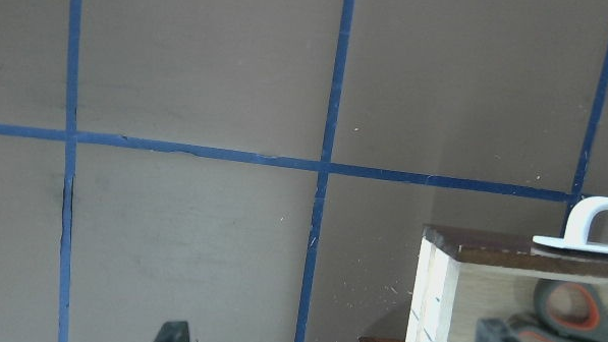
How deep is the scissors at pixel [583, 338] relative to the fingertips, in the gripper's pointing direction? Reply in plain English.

Moving straight along its axis, the tool tip reaches the level of the scissors at pixel [583, 338] after 0.166 m.

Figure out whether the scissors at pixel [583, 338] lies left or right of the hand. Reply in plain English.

Relative to my fingers, the scissors at pixel [583, 338] is on my right.

